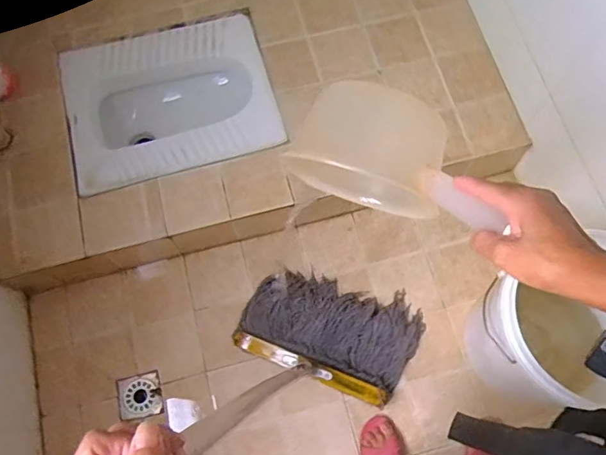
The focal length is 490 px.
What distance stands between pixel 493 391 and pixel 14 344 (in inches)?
41.81

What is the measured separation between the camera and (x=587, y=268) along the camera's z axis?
345mm

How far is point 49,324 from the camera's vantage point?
114.5 centimetres

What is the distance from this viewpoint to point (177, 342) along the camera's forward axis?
1181 millimetres

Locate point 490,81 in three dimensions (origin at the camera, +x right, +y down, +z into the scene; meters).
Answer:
(0.468, -0.364, 1.234)

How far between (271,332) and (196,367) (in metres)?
0.203

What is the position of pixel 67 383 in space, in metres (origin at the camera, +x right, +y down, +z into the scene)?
(-0.531, 0.351, 1.105)

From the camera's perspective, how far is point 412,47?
128.3 cm

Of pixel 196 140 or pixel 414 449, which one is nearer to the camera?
pixel 414 449

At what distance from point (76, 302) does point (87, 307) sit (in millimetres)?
29

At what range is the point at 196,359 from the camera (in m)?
1.182

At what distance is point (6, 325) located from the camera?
105.2 cm

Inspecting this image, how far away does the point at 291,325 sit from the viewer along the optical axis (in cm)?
116.9

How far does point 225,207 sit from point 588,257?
89.9cm

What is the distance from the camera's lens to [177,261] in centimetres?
122.3

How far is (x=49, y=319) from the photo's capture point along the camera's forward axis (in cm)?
114.7

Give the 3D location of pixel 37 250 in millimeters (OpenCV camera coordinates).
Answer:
(-590, 52, 1102)

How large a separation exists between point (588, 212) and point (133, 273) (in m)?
1.028

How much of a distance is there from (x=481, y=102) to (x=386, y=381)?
0.718 meters

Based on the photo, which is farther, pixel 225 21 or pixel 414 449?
pixel 225 21
